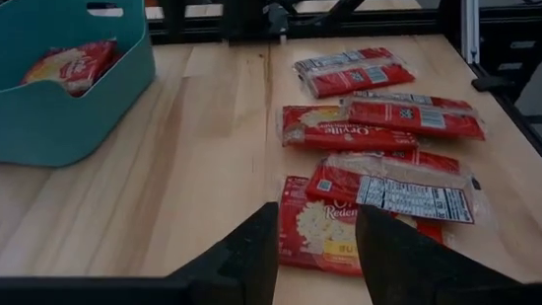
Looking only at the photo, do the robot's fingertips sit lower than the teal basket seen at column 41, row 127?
yes

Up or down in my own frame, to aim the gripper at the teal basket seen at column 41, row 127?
down

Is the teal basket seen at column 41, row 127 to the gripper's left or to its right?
left

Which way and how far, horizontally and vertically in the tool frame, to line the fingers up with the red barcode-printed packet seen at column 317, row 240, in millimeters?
12 mm right, 111 mm down

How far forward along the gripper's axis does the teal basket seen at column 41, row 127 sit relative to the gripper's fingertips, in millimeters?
228 mm

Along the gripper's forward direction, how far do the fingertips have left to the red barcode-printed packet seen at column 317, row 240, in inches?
6.1 in

